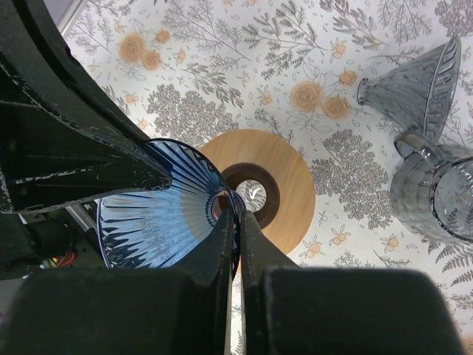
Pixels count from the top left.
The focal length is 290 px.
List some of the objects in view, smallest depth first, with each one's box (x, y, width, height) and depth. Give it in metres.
round wooden stand: [201, 129, 115, 125], 0.243 m
clear glass mug: [390, 132, 83, 111], 0.261 m

